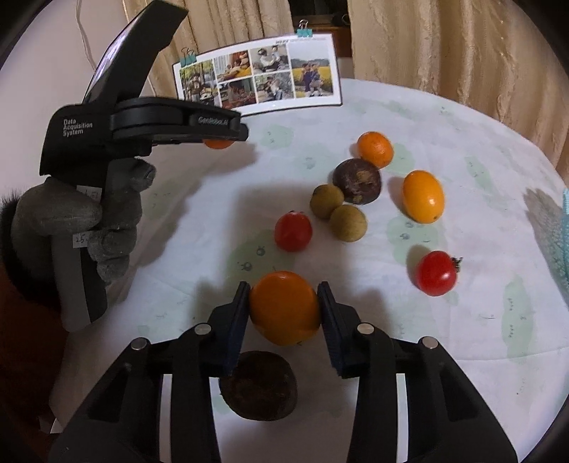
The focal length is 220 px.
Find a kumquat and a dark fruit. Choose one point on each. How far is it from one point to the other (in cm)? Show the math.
Kumquat: at (284, 307), depth ~ 9.9 cm
Dark fruit: at (260, 384), depth ~ 8.1 cm
Offset across the image ~ 3.5 cm
Depth offset = 9.9 - 8.1 = 1.8 cm
Straight-line distance = sqrt(offset across the image**2 + depth offset**2) = sqrt(3.5**2 + 1.8**2) = 3.9 cm
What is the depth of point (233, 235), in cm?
17.5
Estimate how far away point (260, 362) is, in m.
0.090
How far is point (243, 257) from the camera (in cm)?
16.0
